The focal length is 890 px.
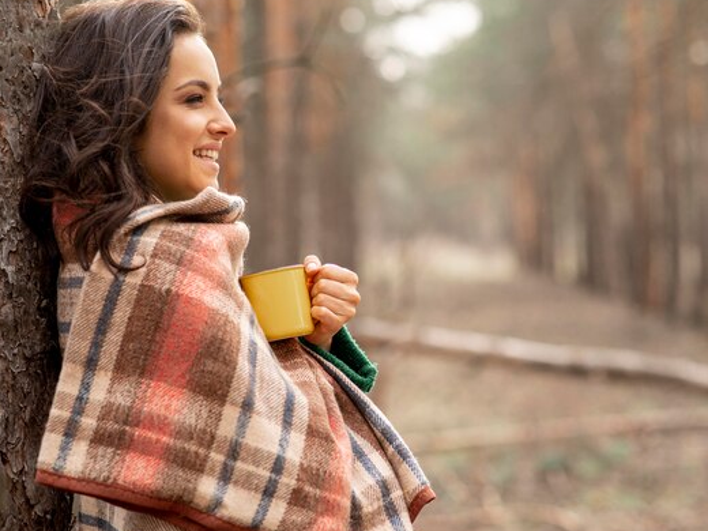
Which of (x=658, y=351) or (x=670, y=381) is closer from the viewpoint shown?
(x=670, y=381)

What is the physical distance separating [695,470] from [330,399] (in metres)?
7.66

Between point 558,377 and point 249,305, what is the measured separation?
36.2ft

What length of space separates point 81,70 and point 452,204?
2074 inches

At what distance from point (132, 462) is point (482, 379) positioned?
38.6ft

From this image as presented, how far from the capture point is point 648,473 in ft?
28.6

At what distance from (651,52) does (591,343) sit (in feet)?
21.3

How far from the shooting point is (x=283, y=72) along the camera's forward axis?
1352 cm

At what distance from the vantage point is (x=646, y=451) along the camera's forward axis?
9330 millimetres

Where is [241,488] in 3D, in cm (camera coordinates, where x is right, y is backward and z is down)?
(-22, -175, 44)

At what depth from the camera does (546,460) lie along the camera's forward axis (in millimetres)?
9082

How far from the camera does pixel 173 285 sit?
1.77 m

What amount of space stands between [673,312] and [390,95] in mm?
9279

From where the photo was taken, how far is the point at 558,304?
22.3 m

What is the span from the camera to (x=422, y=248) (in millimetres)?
38169

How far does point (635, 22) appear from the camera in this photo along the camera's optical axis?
18441 mm

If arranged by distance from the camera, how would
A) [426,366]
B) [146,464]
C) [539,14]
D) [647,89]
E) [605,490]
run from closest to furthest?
[146,464], [605,490], [426,366], [647,89], [539,14]

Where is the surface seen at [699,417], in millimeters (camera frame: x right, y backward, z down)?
(3739, -9699, 1644)

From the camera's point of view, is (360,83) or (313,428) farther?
(360,83)

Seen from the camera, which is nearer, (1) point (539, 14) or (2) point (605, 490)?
(2) point (605, 490)

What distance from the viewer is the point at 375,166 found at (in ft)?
113

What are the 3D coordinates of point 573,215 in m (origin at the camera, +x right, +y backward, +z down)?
(9.28, -37.76, -2.10)

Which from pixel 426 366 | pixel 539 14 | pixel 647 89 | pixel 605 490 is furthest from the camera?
pixel 539 14
